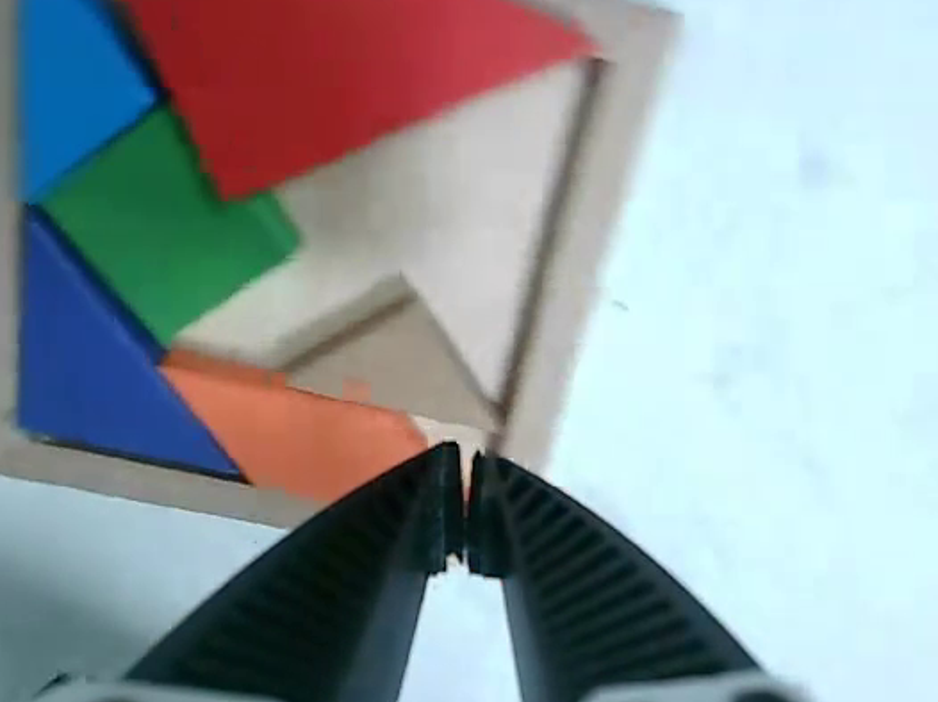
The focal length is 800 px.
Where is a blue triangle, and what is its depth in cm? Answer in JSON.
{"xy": [82, 89], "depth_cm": 13.8}
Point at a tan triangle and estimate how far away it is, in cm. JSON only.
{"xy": [396, 360], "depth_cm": 16.4}
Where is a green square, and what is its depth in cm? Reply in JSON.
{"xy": [173, 250], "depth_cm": 14.9}
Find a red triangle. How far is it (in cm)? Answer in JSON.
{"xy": [300, 36], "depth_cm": 13.4}
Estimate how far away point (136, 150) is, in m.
0.142
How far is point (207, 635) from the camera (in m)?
0.086
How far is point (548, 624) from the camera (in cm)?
8.8
